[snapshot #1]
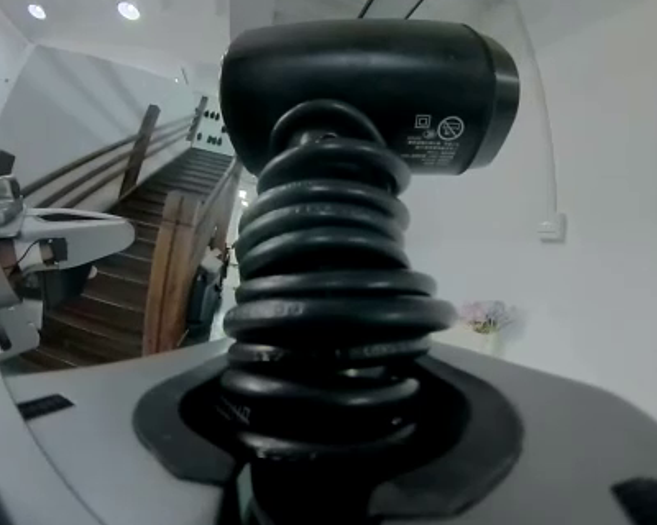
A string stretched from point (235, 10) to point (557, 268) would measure 77.7 inches.
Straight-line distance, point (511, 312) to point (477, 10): 63.3 inches.
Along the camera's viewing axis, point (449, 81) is 3.3 inches out.
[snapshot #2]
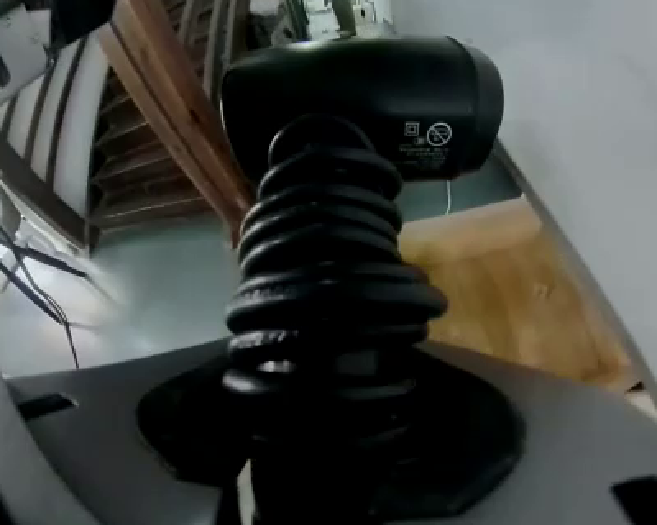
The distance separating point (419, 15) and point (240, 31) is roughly 58.9 inches.
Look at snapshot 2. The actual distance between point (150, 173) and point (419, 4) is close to 95.9 inches.
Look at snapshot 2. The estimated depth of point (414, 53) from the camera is 3.6 inches.
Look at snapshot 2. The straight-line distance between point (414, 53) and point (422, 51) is 0.2 inches.
